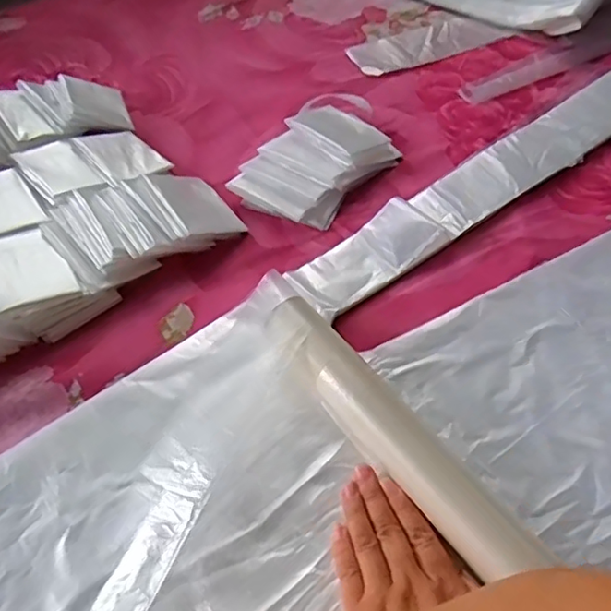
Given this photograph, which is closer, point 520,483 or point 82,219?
point 520,483

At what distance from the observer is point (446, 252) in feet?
1.601

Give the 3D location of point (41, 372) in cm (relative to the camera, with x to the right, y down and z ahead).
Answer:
(-19.8, 5.0, 43.6)

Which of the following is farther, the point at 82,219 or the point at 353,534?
the point at 82,219

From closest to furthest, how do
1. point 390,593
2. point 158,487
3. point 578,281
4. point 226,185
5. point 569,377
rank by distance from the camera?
point 390,593 < point 158,487 < point 569,377 < point 578,281 < point 226,185

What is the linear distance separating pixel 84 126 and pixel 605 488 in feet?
1.769

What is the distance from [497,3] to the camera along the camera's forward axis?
2.238ft

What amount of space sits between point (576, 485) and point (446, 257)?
201mm

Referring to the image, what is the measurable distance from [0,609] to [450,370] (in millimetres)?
328

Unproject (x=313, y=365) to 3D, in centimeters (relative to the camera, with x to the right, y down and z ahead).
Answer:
(0.5, 4.1, 39.9)

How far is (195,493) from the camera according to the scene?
35.4 cm

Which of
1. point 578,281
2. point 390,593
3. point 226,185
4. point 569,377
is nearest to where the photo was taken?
point 390,593

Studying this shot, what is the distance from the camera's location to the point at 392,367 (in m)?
0.428

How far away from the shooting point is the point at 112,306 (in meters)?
0.473

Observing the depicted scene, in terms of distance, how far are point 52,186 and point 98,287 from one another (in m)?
0.121

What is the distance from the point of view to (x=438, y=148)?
1.844 ft

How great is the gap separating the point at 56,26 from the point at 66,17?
18 mm

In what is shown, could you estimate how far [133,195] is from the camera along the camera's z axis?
495 millimetres

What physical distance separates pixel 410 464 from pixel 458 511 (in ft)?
0.126

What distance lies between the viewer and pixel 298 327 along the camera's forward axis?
412 millimetres

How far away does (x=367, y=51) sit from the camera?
66.1 centimetres

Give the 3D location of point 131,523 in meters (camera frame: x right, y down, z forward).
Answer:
(-0.109, 0.137, 0.360)

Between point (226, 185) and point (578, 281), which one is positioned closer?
point (578, 281)
